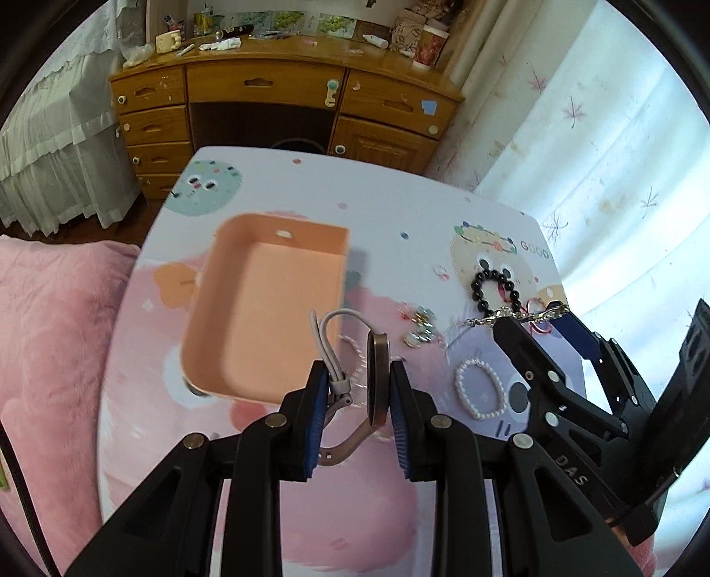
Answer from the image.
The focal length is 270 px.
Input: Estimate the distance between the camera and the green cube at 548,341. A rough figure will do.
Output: not visible
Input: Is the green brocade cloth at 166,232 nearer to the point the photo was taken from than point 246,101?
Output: no green brocade cloth visible
